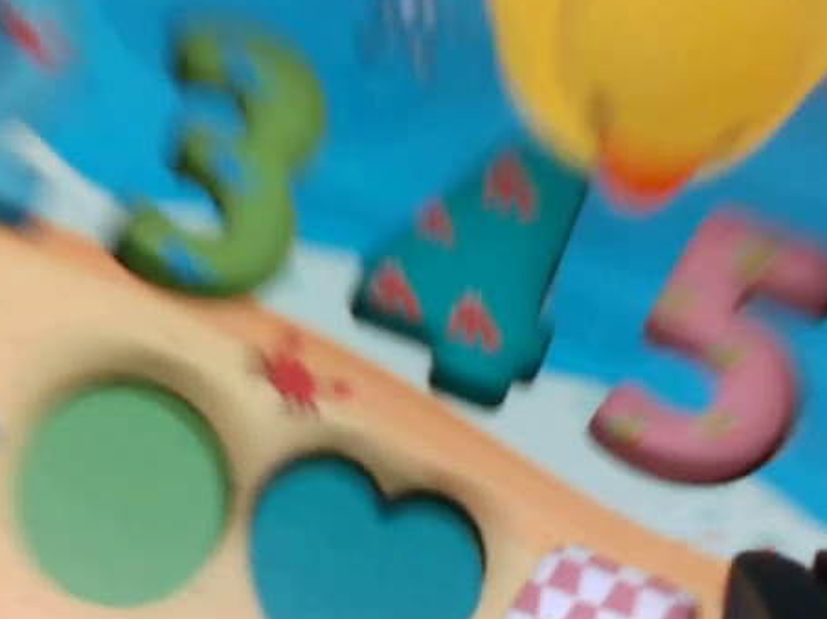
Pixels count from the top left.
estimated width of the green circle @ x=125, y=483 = 3 centimeters
